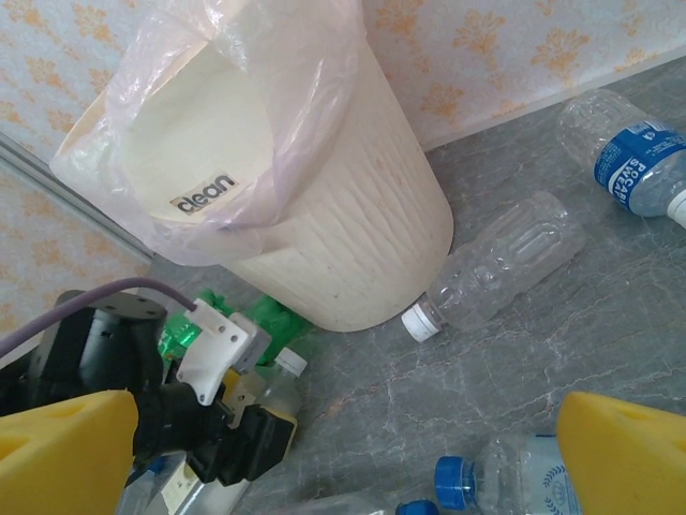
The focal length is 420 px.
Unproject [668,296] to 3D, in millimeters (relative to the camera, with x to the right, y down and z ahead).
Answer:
(235, 31, 304)

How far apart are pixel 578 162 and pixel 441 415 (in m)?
0.260

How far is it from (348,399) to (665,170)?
32.3cm

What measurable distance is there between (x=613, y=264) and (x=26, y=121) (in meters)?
0.883

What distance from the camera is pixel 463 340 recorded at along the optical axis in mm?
375

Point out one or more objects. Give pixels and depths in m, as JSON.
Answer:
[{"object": "bin", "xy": [354, 237], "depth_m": 0.347}]

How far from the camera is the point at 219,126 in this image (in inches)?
9.53

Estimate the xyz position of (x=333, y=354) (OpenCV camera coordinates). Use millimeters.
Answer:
(-14, 108, 450)

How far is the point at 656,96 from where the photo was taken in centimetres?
41.2

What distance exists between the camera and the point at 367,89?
0.314 meters

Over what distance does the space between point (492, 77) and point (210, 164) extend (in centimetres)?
40.2

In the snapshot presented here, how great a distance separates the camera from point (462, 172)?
504 mm

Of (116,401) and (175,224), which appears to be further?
(175,224)

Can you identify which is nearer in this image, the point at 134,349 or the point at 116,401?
the point at 116,401

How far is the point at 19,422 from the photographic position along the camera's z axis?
0.075m

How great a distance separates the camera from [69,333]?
0.867ft

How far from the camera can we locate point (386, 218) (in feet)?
1.174

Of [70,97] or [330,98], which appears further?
[70,97]
